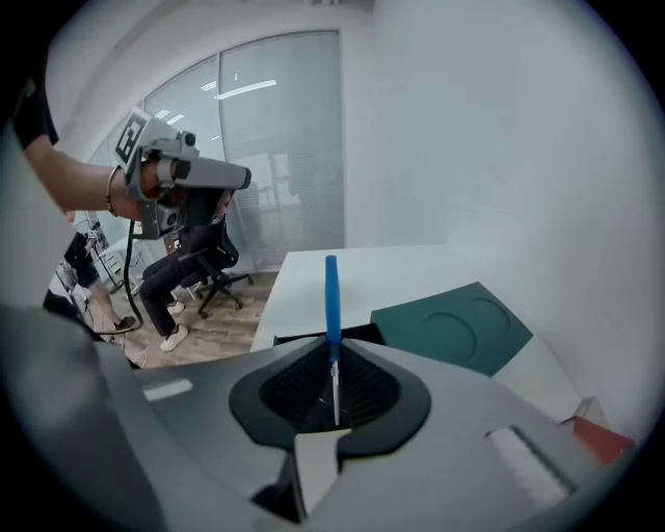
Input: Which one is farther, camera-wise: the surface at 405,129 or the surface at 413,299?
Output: The surface at 405,129.
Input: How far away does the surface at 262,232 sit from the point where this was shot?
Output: Around 1505 millimeters.
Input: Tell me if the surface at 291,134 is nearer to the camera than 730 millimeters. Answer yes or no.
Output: No.
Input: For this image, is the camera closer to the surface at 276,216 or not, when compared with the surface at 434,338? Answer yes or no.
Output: No.
